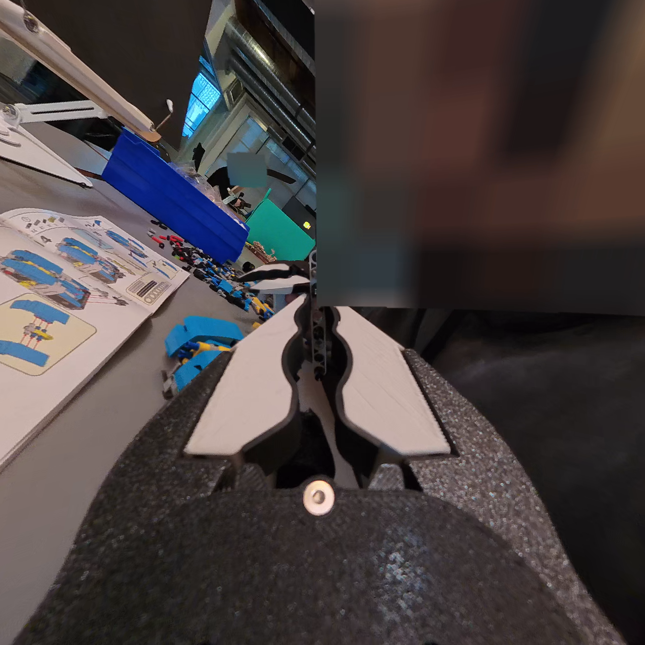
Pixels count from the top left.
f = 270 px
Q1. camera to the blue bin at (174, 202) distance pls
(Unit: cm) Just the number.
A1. 55.5

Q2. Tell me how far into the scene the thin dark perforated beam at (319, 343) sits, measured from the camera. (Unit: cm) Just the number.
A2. 13.8

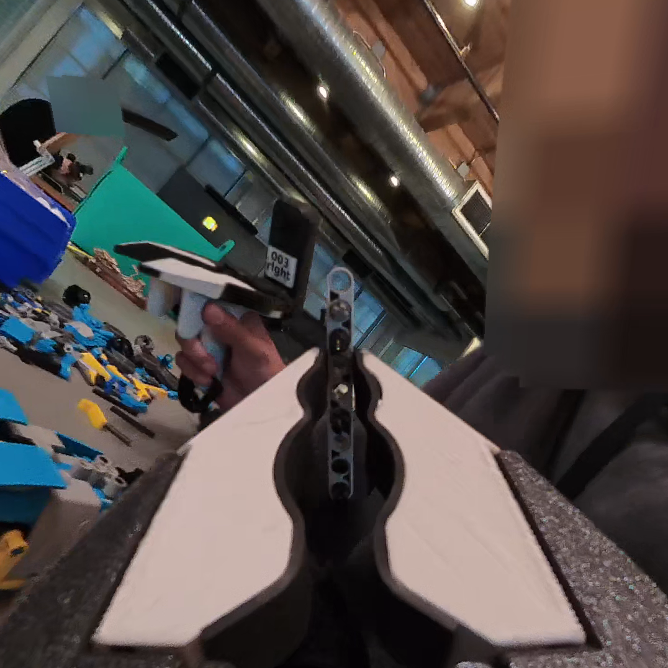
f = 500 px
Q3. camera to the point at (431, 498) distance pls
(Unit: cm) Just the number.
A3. 8.1

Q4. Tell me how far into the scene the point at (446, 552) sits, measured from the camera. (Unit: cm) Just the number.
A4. 7.0

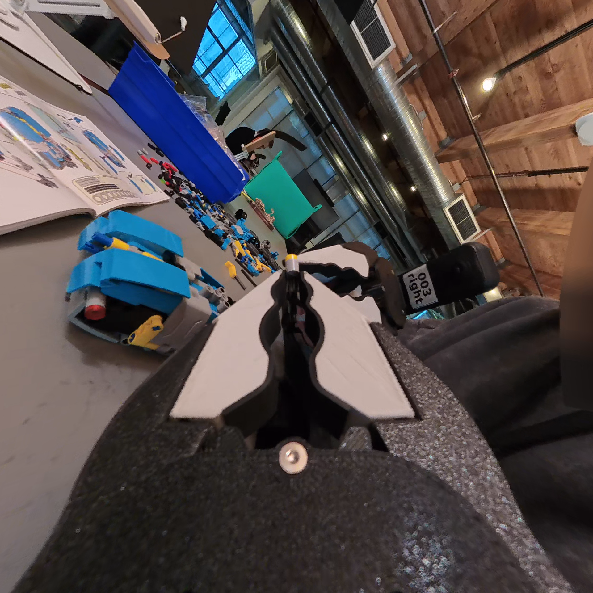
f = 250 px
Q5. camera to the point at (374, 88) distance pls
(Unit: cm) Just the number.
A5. 316.6

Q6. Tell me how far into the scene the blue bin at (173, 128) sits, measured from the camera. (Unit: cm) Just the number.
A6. 50.4

